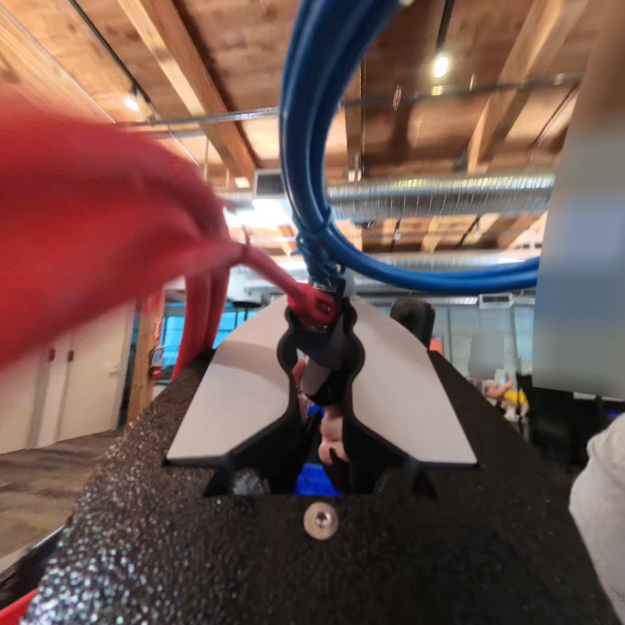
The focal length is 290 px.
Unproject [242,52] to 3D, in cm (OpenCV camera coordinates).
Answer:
(-54.7, -203.1, 232.6)

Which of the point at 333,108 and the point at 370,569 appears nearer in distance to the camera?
the point at 370,569

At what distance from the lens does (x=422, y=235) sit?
4.603 metres

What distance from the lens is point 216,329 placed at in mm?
100

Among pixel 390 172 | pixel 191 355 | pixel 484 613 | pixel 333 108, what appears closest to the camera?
pixel 484 613

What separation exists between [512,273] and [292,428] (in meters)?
0.094

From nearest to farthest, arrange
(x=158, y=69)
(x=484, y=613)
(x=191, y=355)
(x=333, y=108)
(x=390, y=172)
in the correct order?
(x=484, y=613) < (x=333, y=108) < (x=191, y=355) < (x=158, y=69) < (x=390, y=172)

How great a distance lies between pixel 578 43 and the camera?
2.076 meters

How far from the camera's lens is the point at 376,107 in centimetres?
271.7

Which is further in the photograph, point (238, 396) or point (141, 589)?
point (238, 396)

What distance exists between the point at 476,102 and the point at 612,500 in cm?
336.6

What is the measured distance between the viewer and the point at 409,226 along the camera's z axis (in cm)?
476.5

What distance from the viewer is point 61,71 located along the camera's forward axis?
2.515m

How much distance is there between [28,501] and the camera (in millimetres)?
2137

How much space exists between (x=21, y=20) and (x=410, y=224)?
14.720 feet

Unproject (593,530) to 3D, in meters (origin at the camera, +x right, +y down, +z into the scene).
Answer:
(0.248, 0.192, 0.245)

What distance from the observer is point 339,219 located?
9.860ft

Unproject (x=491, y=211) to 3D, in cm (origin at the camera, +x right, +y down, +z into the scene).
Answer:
(172.8, -97.2, 278.7)

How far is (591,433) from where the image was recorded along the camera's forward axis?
204.3 centimetres

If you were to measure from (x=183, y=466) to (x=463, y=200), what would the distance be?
3.176 meters

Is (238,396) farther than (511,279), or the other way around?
(511,279)

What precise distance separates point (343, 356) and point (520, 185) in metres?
3.190

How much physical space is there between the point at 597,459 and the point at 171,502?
15.40 inches
